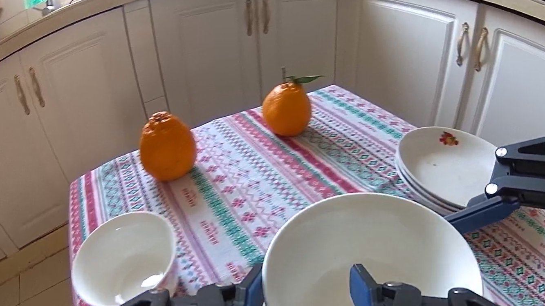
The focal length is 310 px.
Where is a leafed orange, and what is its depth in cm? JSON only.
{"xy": [287, 109], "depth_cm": 43.8}
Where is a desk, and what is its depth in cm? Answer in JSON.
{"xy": [240, 185], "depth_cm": 38.4}
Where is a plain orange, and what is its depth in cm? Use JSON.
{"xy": [167, 146], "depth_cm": 34.7}
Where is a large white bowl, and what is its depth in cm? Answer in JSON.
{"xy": [371, 250], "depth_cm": 18.1}
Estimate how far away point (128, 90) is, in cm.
83.7
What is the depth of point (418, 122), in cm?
105.8
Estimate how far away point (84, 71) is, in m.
0.70
